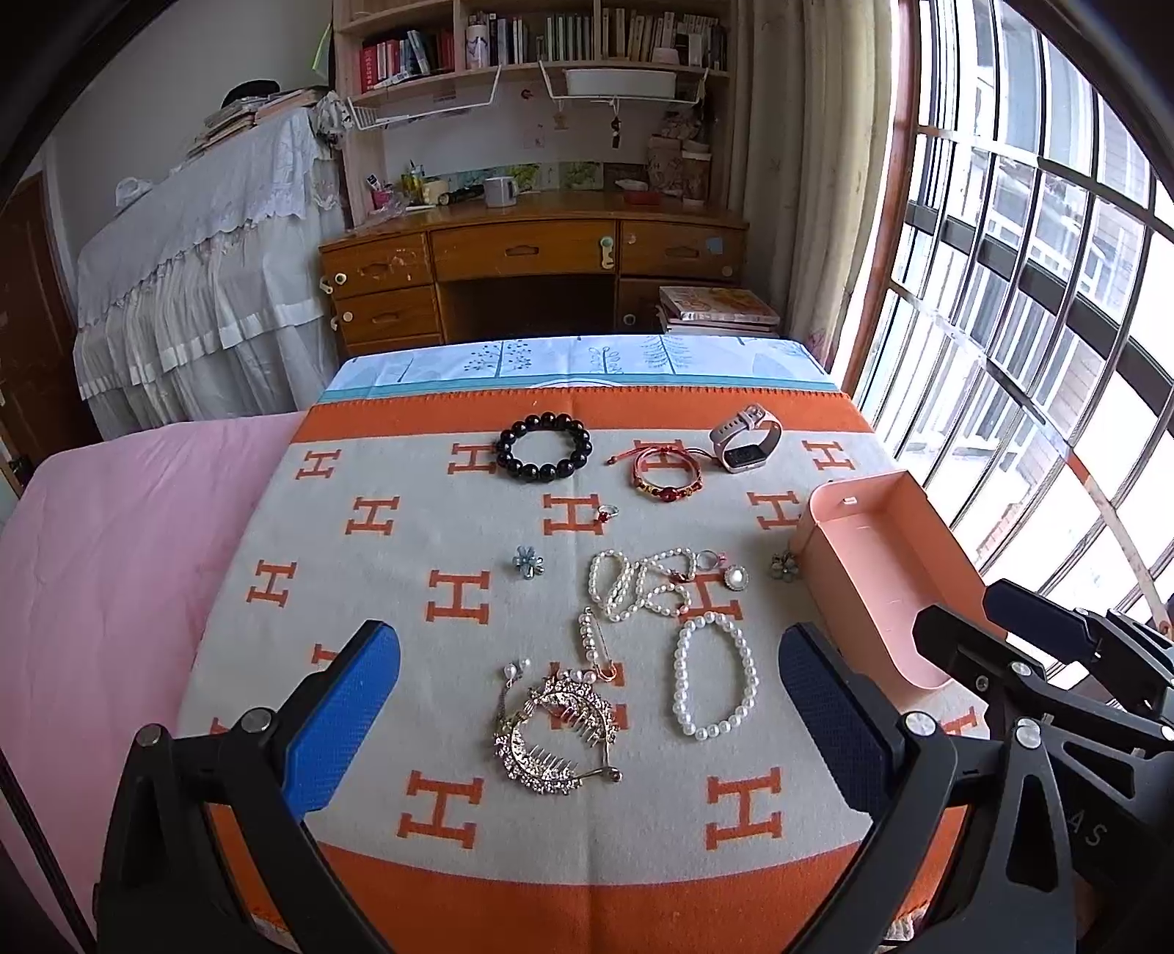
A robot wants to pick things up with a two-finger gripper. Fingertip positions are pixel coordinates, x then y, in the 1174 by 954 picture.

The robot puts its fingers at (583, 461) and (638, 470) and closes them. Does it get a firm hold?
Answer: No

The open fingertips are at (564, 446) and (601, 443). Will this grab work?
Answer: Yes

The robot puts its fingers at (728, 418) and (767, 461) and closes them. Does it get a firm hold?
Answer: Yes

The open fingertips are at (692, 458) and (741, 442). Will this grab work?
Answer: No

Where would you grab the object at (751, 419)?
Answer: [[701, 445], [785, 432]]

